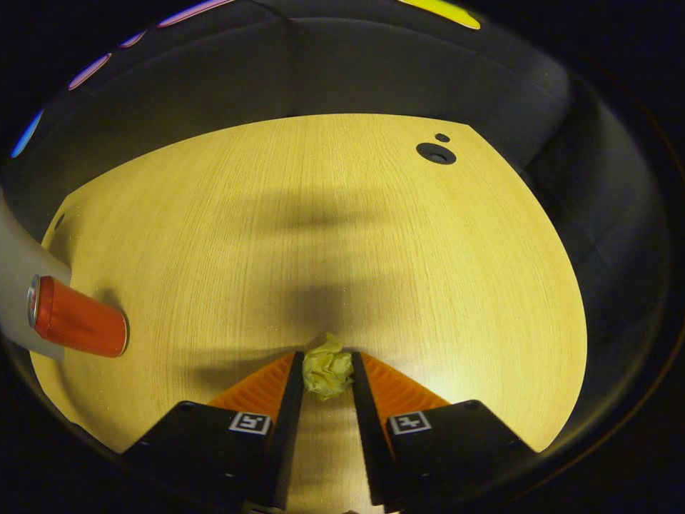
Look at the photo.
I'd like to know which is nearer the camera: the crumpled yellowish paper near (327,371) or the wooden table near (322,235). crumpled yellowish paper
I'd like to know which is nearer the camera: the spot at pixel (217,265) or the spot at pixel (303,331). spot at pixel (303,331)
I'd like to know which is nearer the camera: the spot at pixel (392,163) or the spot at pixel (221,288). spot at pixel (221,288)
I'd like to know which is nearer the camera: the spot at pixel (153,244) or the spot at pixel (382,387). spot at pixel (382,387)
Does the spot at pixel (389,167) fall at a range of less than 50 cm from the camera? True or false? True.
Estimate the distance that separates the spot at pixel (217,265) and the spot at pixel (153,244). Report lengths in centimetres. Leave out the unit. 11
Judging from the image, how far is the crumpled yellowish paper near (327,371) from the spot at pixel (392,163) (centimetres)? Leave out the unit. 27
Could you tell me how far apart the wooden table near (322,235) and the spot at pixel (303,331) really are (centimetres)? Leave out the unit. 10
